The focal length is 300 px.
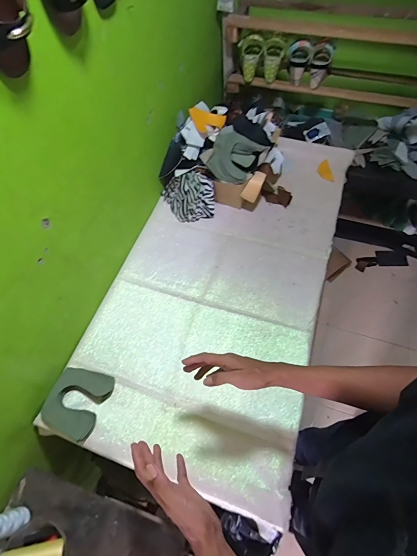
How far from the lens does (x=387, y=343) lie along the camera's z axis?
4.899ft

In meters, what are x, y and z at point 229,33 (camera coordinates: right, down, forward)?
(0.074, -0.868, 1.077)

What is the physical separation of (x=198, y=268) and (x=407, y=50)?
1021mm

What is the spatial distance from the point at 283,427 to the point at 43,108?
0.823 metres

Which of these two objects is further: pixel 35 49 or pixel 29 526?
pixel 29 526

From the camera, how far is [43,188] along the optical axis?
0.572 metres

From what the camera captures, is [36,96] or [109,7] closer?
[36,96]

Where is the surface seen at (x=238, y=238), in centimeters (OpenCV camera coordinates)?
(9.7, -13.0, 99.5)

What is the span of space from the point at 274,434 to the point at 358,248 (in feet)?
4.648

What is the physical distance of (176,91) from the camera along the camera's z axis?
3.216 ft

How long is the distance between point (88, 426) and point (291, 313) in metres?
0.590

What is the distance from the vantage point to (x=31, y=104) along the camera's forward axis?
503 mm

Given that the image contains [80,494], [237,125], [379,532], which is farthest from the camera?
[237,125]

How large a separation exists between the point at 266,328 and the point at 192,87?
86.4 centimetres

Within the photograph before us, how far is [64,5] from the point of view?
0.465 m

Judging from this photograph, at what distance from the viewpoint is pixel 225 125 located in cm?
102.2

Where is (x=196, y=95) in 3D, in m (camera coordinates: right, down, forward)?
(-0.044, -0.672, 1.115)

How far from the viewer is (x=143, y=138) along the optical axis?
885 millimetres

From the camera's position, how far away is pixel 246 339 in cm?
82.7

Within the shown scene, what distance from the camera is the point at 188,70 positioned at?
1006 millimetres

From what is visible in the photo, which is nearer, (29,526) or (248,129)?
(29,526)

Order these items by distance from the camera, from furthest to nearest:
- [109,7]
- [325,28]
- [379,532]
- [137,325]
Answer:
[325,28], [137,325], [109,7], [379,532]

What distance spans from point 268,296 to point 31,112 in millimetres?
692
